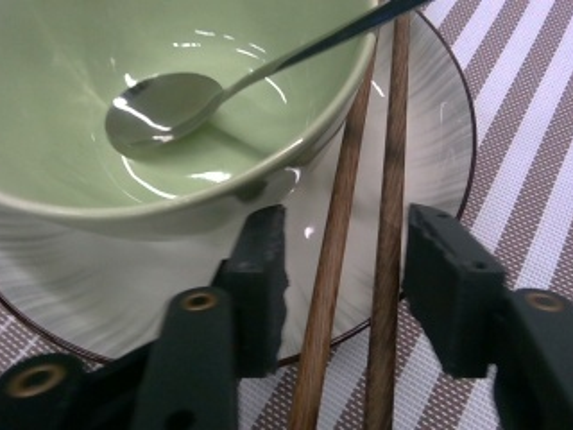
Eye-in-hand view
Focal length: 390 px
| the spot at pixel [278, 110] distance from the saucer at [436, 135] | 0.061 meters. |
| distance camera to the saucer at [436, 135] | 0.145 meters. |
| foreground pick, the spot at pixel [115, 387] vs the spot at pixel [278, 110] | The spot at pixel [115, 387]. |
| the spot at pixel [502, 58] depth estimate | 0.184 meters. |
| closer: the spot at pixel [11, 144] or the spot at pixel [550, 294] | The spot at pixel [550, 294]. |
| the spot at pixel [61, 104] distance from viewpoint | 0.145 meters. |
